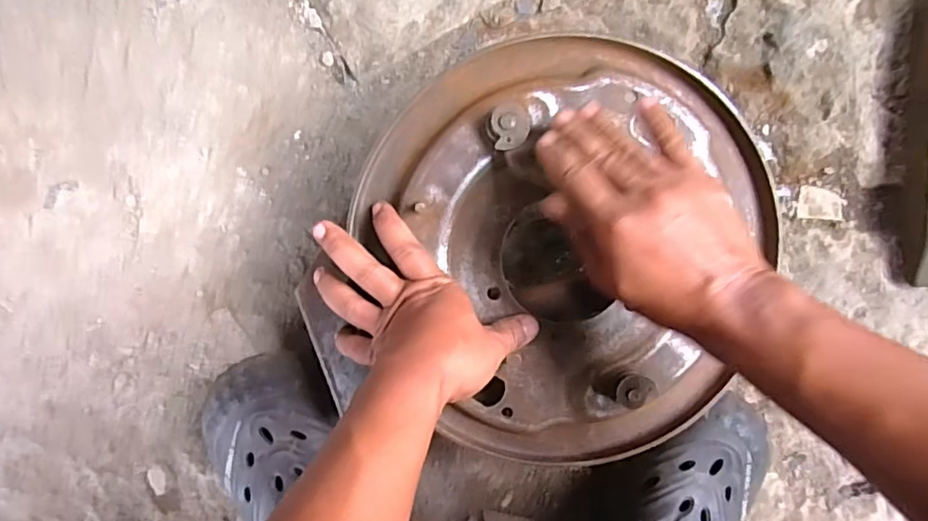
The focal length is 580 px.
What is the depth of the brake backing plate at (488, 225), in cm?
41.3
